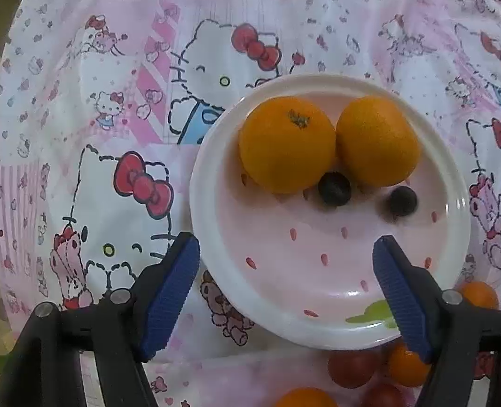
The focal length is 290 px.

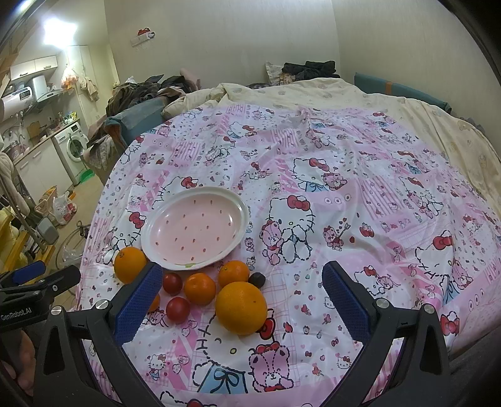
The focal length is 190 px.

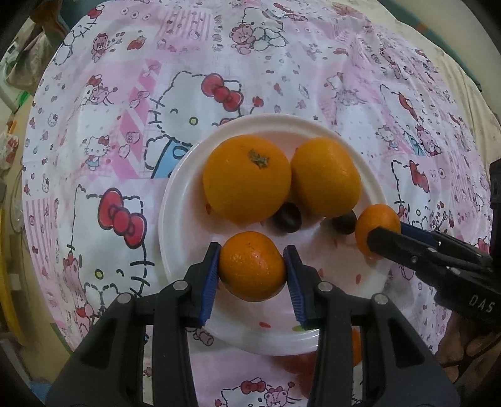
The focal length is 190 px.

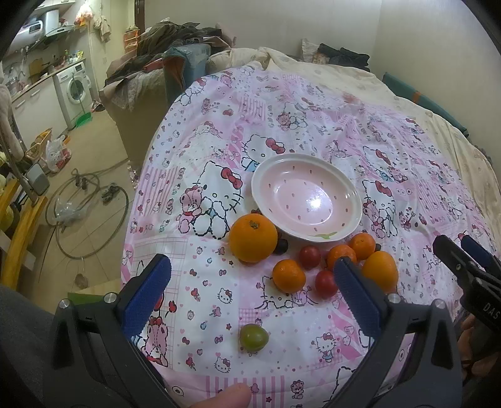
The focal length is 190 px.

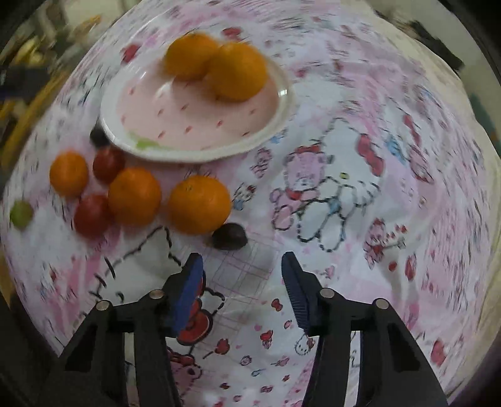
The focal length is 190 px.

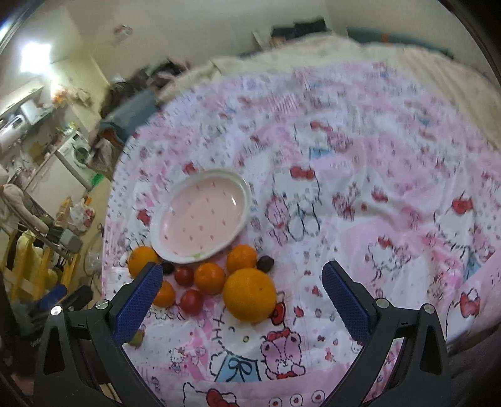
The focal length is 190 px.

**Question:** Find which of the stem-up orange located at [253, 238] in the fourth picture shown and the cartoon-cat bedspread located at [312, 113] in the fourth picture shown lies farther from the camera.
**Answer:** The cartoon-cat bedspread

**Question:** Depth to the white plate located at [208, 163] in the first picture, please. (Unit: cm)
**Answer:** About 18.2 centimetres

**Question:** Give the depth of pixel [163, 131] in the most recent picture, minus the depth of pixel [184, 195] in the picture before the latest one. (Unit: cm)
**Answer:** 44.0 centimetres

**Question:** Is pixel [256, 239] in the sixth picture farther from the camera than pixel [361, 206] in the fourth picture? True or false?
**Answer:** False

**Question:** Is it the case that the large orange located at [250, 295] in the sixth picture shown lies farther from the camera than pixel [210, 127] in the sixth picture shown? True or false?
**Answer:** False

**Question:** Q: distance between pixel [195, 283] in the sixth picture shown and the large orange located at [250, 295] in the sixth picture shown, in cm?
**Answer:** About 8.7 centimetres

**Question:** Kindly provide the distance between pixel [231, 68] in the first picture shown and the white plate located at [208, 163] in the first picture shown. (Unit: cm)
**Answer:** About 9.4 centimetres

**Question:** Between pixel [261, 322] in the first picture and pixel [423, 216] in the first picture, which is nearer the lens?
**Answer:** Pixel [261, 322] in the first picture

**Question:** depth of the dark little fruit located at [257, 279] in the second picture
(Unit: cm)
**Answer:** About 24.2 centimetres

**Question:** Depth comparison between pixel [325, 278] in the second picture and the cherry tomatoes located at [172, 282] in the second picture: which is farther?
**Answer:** The cherry tomatoes located at [172, 282] in the second picture

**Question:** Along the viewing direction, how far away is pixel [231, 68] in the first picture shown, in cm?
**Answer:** About 22.1 centimetres

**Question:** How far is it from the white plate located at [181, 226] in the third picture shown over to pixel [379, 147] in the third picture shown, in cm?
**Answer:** About 22.9 centimetres

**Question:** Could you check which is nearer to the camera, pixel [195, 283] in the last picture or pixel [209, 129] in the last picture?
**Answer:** Pixel [195, 283] in the last picture

